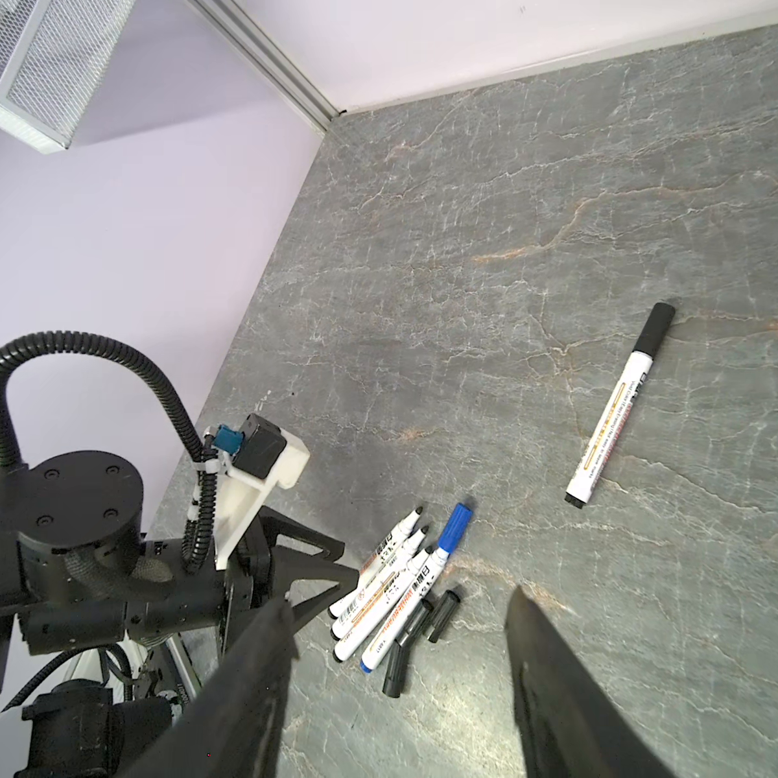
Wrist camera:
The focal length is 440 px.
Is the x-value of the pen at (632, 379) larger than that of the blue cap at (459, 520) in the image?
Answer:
yes
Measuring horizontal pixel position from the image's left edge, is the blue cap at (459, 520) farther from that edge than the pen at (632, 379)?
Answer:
no
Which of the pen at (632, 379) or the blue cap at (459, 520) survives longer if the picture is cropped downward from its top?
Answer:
the blue cap
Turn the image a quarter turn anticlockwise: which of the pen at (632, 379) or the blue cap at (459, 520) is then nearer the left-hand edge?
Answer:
the pen
